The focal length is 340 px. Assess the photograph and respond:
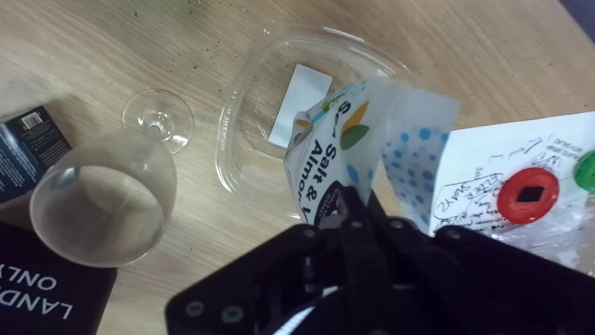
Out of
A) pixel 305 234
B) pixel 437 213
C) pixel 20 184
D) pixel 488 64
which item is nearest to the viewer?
pixel 305 234

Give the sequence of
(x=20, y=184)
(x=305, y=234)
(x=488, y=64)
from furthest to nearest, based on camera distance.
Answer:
(x=488, y=64) → (x=20, y=184) → (x=305, y=234)

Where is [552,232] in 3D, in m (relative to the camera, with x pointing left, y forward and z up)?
(-0.409, 0.551, -0.103)

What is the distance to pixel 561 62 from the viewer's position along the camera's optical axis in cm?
44.2

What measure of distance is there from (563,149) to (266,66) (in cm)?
44.0

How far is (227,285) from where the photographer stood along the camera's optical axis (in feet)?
0.30

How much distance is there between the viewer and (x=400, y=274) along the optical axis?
0.359 ft

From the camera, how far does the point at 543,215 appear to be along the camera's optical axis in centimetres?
51.2

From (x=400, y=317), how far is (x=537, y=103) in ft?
1.65

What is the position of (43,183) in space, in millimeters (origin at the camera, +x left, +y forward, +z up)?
(146, 196, -8)

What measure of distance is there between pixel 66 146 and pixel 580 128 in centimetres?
66.5

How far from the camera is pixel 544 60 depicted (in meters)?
0.44

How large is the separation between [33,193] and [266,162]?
263 mm

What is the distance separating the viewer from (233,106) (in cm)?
39.9

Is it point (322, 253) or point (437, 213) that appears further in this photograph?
point (437, 213)

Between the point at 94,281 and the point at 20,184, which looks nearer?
the point at 20,184

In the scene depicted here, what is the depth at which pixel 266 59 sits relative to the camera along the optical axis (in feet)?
1.26

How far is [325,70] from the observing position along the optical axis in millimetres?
399

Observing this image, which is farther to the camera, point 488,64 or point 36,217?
point 488,64

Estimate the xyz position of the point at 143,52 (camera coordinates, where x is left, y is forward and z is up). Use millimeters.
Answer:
(163, 361, 123)

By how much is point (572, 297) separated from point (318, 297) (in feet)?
0.24

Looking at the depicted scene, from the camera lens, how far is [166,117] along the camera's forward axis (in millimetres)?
391

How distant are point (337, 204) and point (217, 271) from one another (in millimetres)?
89
